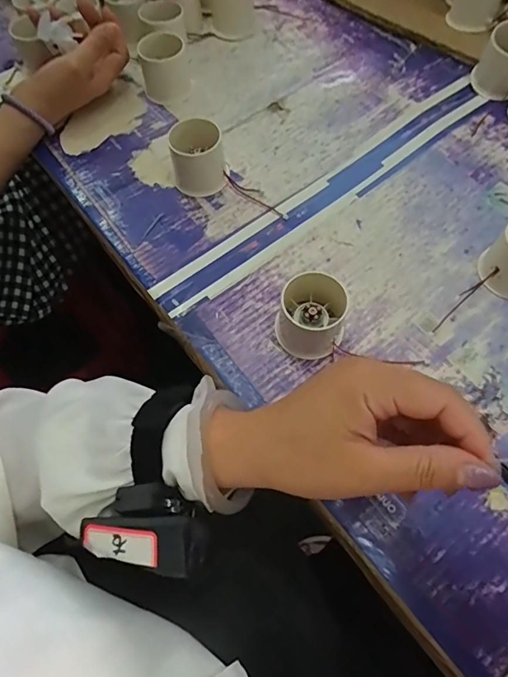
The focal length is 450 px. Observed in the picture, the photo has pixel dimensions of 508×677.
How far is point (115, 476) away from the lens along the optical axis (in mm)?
262

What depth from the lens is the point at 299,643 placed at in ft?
1.03

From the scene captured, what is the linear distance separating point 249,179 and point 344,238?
11.8 centimetres

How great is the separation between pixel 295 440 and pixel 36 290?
54.5 centimetres

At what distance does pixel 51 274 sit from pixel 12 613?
526mm

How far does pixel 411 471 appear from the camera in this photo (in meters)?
0.21

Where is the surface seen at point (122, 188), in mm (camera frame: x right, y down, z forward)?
(-134, -153, 457)

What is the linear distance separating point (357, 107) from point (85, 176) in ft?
0.99

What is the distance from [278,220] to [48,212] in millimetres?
356

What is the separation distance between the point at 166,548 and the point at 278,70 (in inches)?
20.87

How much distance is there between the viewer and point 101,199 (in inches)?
17.81

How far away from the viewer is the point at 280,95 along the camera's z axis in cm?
50.8

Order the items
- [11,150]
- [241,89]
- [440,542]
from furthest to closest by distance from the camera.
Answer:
[241,89] → [11,150] → [440,542]

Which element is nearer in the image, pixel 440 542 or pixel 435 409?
pixel 435 409

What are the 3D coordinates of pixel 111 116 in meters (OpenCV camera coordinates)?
(-0.160, -0.250, 0.504)

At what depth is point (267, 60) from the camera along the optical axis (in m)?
0.54

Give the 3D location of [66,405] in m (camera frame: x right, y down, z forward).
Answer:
(-0.120, 0.043, 0.287)

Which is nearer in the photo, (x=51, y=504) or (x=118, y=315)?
(x=51, y=504)

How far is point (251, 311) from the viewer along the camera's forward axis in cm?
39.2

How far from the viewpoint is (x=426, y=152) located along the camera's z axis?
0.45 m

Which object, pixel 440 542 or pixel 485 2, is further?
pixel 485 2

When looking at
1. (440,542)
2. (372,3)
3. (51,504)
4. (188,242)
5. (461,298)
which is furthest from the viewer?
(372,3)

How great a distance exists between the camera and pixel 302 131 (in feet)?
1.59
